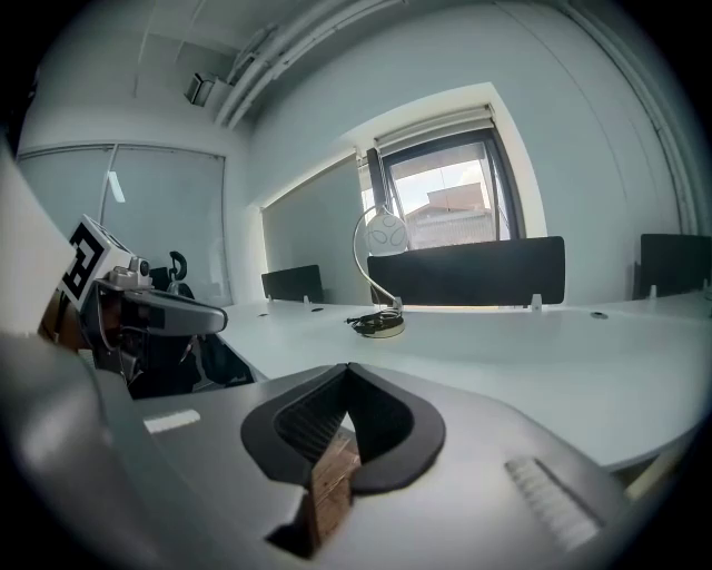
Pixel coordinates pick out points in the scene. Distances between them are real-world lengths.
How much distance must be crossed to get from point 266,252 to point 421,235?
4.937 ft

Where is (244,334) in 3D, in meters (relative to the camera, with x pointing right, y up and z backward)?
(-0.466, -0.216, -0.612)

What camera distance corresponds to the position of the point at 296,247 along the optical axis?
4.435 feet

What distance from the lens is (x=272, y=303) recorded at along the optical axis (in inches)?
50.49

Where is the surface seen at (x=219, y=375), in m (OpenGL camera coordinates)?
(-0.852, -0.583, -0.804)

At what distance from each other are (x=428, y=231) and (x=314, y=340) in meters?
0.873

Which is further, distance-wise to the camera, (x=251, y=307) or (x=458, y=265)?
(x=251, y=307)

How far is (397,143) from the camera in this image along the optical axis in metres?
0.815

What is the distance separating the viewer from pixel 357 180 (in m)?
0.948

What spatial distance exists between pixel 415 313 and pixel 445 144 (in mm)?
980

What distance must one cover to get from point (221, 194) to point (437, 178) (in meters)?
1.927

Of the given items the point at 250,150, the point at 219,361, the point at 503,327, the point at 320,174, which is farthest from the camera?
the point at 250,150

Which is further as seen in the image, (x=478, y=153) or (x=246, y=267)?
(x=246, y=267)

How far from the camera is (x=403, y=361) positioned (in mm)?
348

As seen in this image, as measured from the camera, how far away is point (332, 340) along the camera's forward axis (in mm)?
512

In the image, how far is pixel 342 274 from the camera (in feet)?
3.687

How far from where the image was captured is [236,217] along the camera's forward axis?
4.687 feet

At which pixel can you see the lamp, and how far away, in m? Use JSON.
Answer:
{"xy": [385, 237], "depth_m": 0.428}
